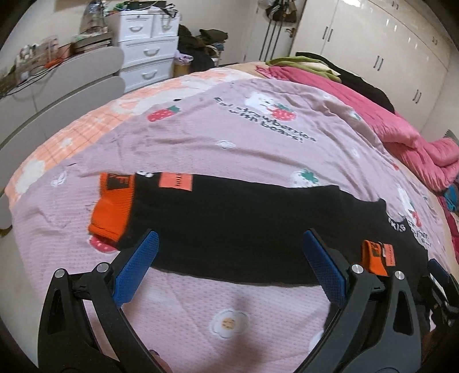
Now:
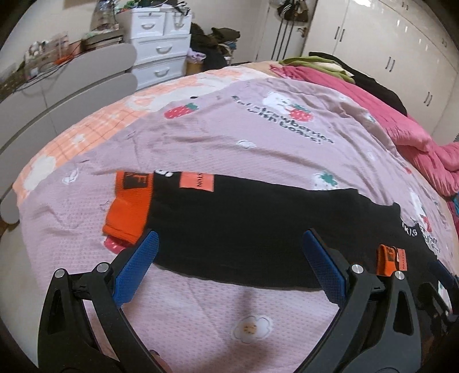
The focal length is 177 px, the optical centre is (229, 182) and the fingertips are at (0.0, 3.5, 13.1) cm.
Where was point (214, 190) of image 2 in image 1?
[192, 190]
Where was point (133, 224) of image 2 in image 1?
[117, 223]
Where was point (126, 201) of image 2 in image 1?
[110, 201]
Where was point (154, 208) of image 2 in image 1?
[136, 208]
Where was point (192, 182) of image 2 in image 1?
[171, 182]
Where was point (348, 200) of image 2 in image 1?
[328, 197]
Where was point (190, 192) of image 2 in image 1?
[169, 191]
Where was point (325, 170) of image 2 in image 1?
[306, 167]
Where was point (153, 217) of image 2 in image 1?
[136, 216]
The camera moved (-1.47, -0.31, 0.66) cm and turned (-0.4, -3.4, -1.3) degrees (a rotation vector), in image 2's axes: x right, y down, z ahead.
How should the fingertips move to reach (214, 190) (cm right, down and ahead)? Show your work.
Same point in image 1: (192, 190)
Lens distortion: small
Corrected for the turn = (192, 190) rotated by (0.4, 3.4, 1.3) degrees = (203, 188)
Disparity in x = 203 − 214 = -11 px
Pixels from centre = 203 − 229 = -26 px
Depth = (focal length × move right − pixels from centre × move ahead) ÷ disparity = (177 × (-1.47) − (-26) × 0.66) ÷ (-11) = (-260.19 − (-17.16)) ÷ (-11) = -243.03 ÷ (-11) = 22.1 cm
Right of the camera = (x − centre x) × depth ÷ focal length = (214 − 229) × 22.1 ÷ 177 = -1.9 cm
Down from the camera = (y − centre y) × depth ÷ focal length = (190 − 182) × 22.1 ÷ 177 = 1.0 cm
From the fingertips = (right, down, depth) − fingertips = (-1.9, 1.0, 22.1) − (0.0, 3.5, 13.1) = (-1.9, -2.5, 9.0) cm
Between the fingers? no
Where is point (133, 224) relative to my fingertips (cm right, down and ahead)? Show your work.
Same point in image 1: (117, 223)
Lens distortion: too large to triangulate
Depth by eye ≈ 16.3 cm
Right of the camera ≈ -10.0 cm
Down from the camera ≈ 4.4 cm
From the fingertips = (right, down, depth) − fingertips = (-10.0, 4.4, 16.3) − (0.0, 3.5, 13.1) = (-10.0, 0.9, 3.2) cm
Between the fingers? no
